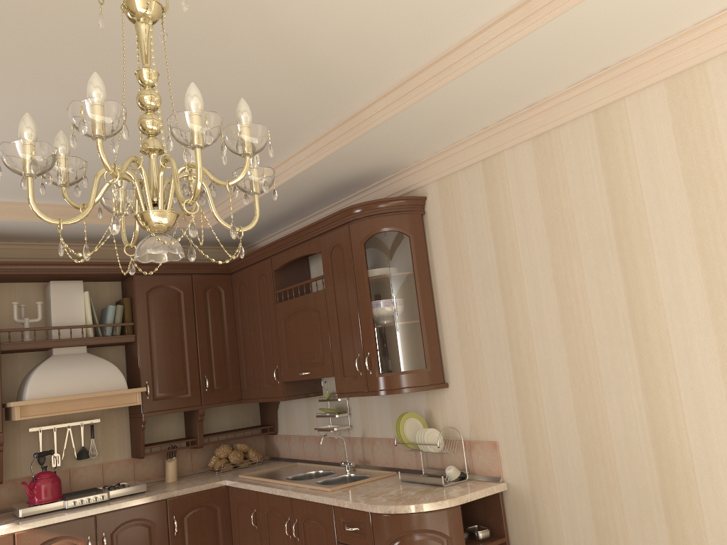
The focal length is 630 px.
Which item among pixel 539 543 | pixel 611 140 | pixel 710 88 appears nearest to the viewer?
pixel 710 88

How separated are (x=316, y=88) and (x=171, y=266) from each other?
7.29 feet

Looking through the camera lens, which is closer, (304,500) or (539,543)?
(539,543)

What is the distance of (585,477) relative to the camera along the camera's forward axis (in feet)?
8.64

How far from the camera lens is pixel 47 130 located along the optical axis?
106 inches

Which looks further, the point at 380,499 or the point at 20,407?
the point at 20,407

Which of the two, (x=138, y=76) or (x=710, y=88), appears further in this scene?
(x=710, y=88)

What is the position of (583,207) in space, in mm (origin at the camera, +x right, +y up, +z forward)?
(923, 272, 2635)

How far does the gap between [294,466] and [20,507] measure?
163 centimetres

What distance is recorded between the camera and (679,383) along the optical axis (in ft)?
7.61

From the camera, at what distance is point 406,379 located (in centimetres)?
322

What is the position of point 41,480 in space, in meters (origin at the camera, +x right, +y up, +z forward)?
(-1.83, -1.19, 3.59)

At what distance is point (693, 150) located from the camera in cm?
227

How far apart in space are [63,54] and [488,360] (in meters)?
2.20

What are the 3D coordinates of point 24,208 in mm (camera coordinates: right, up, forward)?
(-1956, 367, 3632)

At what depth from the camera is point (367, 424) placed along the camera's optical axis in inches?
151

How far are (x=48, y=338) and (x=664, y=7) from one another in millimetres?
3845

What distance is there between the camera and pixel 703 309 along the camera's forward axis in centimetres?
225

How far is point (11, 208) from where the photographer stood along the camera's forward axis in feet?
11.8

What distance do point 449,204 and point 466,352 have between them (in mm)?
767

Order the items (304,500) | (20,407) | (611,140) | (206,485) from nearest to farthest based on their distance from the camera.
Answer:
(611,140) → (304,500) → (20,407) → (206,485)

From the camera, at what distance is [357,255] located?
340cm

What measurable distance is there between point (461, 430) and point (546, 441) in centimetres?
52
